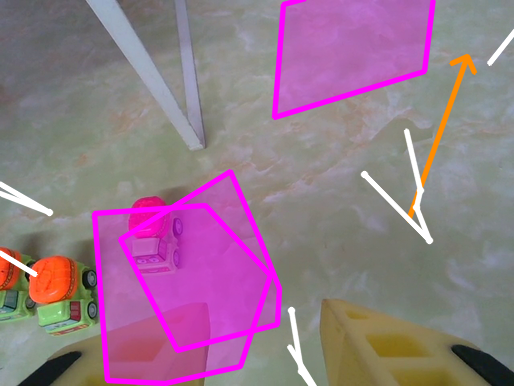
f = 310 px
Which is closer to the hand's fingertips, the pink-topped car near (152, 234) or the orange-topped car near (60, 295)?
Looks like the pink-topped car.
